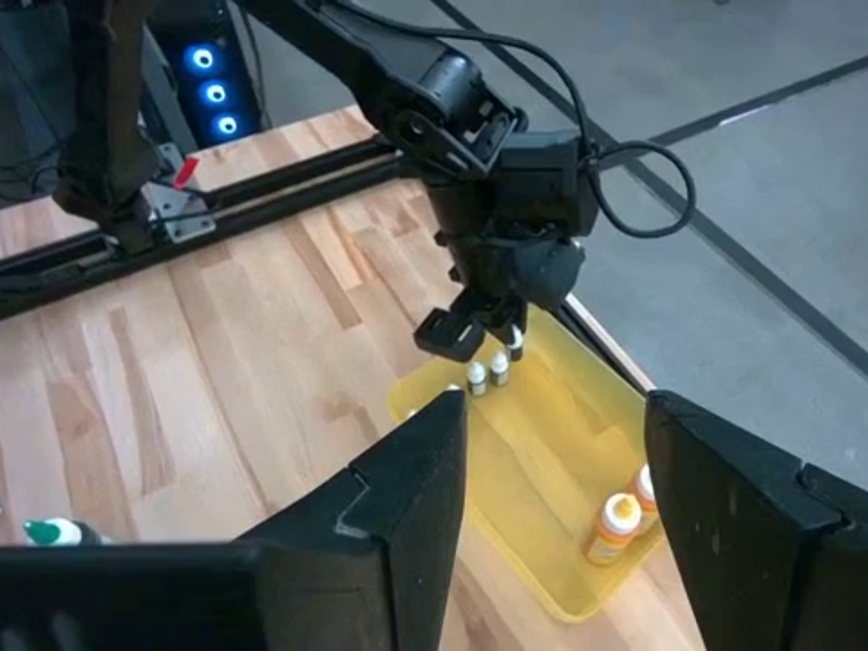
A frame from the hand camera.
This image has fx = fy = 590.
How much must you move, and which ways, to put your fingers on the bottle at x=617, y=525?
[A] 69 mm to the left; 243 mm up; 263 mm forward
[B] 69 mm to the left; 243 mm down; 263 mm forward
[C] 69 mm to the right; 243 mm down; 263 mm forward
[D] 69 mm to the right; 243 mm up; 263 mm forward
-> C
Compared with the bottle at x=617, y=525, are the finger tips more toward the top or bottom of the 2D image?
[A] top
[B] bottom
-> A
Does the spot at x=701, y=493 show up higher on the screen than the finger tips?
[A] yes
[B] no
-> B
